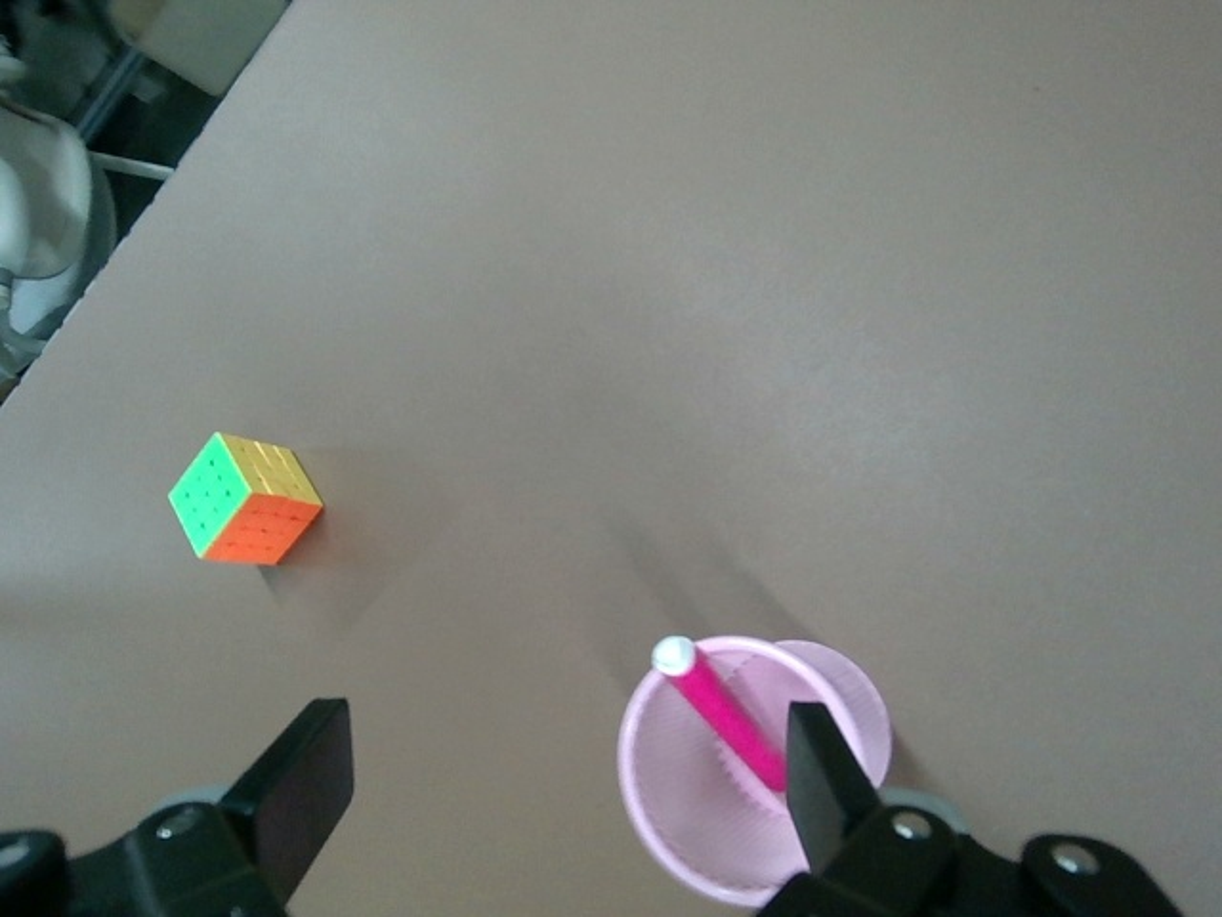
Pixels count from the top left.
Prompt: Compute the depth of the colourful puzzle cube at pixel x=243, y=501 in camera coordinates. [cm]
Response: The depth is 45.5 cm.

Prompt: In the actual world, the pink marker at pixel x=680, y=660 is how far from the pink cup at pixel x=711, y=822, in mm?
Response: The distance is about 93 mm.

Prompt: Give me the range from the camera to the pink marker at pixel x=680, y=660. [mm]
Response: Approximately 260 mm.

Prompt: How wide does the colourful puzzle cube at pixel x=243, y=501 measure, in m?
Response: It measures about 0.083 m.

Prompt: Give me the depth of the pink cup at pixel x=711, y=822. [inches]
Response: It's about 12.0 in away.

